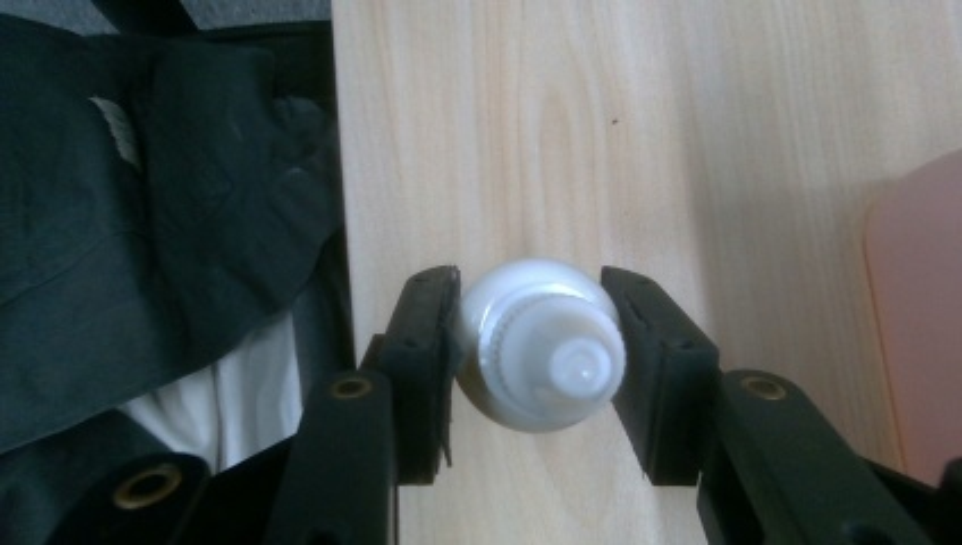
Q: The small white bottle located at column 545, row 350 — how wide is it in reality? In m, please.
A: 0.027
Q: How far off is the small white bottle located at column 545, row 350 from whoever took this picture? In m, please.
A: 0.074
